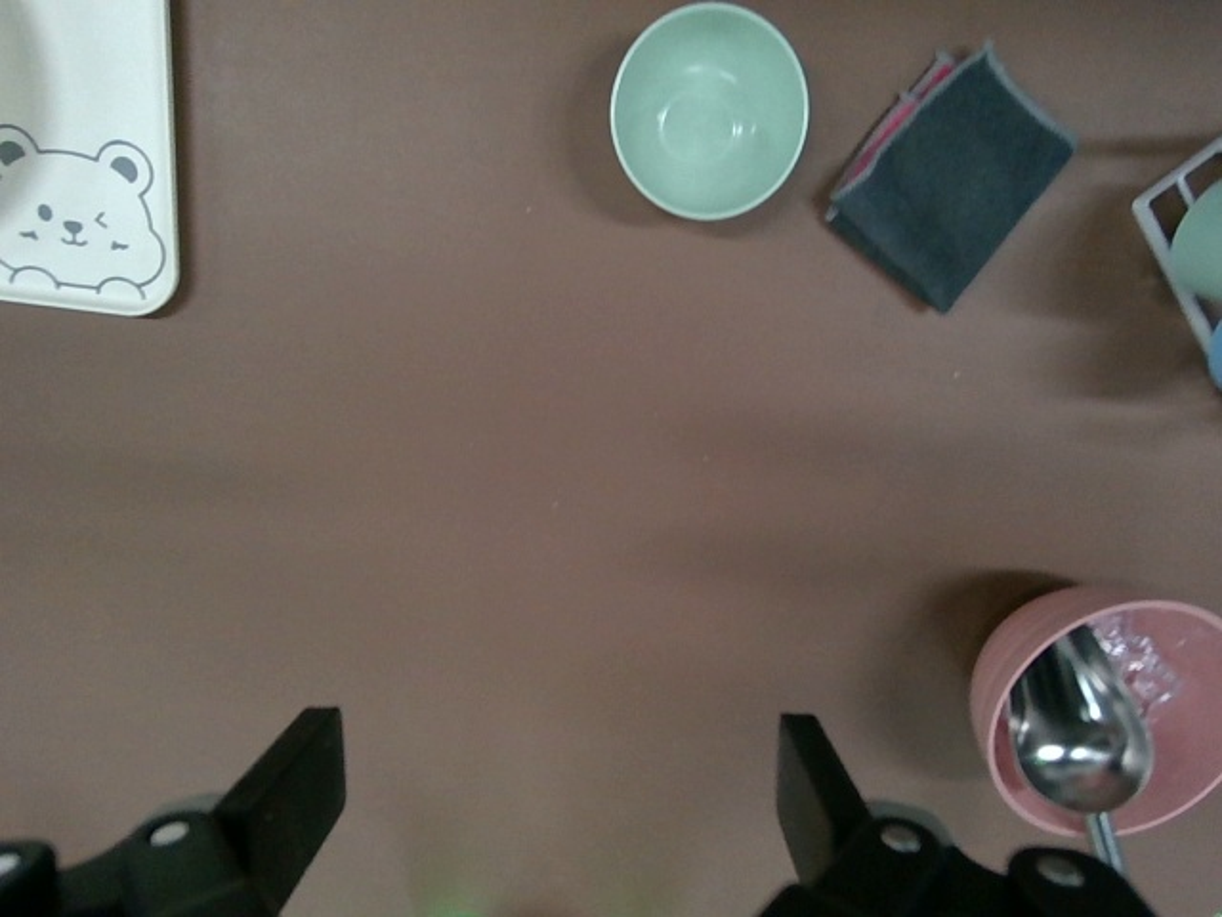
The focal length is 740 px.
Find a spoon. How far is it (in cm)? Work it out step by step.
Position in the image: (1100, 715)
Edges: (1032, 783), (1144, 727)
Apparent size = √((1144 - 1032)² + (783 - 727)²) = 125 px
Real size ≈ 9.3 cm
Depth = focal length · real size / apparent size = 740 · 9.3 / 125 = 55.1 cm
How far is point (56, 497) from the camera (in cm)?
54.3
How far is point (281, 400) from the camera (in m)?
0.531
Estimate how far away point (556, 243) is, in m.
0.510
